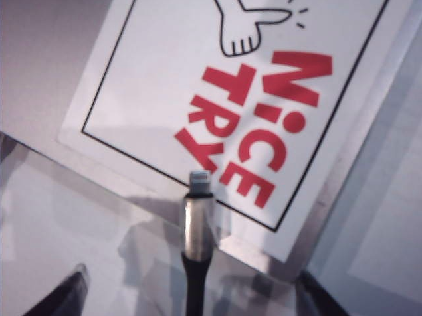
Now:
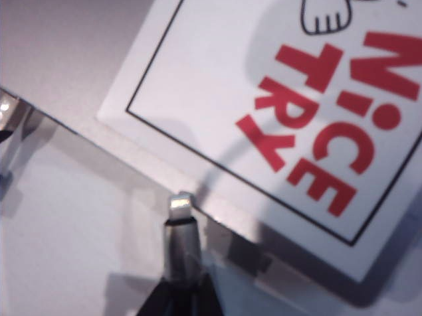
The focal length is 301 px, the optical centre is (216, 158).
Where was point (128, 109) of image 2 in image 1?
[83, 130]
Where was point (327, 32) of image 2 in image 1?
[242, 54]
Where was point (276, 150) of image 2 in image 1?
[209, 156]
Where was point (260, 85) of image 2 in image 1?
[191, 103]
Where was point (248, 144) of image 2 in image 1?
[187, 153]
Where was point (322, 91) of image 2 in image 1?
[242, 105]
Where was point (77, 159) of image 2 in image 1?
[49, 176]
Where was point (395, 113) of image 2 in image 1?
[300, 119]
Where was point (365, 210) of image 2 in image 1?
[282, 201]
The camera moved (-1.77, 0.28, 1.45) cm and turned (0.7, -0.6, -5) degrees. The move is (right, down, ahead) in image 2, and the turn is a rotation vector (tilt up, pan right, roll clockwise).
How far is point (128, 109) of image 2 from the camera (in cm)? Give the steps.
Same point in image 1: (83, 130)
Lens distortion: small
Corrected for the turn = (83, 130) rotated by (-0.7, 0.6, 5) degrees = (90, 123)
Parallax in x = 90 - 128 = -38 px
Pixels from centre = 90 - 216 = -126 px
Depth = (focal length · move right - pixels from centre · move ahead) / parallax = (301 · (-1.77) - (-126) · 1.45) / (-38) = (-532.77 - (-182.7)) / (-38) = -350.07 / (-38) = 9.2 cm
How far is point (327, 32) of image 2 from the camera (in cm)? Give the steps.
Same point in image 1: (242, 54)
Lens distortion: small
Corrected for the turn = (242, 54) rotated by (-0.7, 0.6, 5) degrees = (254, 61)
Parallax in x = 254 - 327 = -73 px
Pixels from centre = 254 - 216 = 38 px
Depth = (focal length · move right - pixels from centre · move ahead) / parallax = (301 · (-1.77) - 38 · 1.45) / (-73) = (-532.77 - 55.1) / (-73) = -587.87 / (-73) = 8.1 cm
